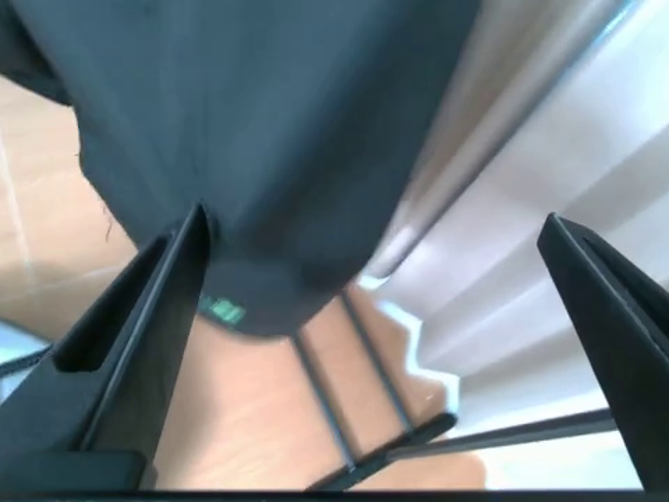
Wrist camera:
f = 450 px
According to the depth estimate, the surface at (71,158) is 1.20 meters from the camera.
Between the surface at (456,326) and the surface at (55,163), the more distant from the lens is the surface at (55,163).
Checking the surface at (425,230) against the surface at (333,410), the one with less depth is the surface at (425,230).
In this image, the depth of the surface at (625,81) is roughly 0.53 meters.
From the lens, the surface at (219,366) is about 1.07 meters away.
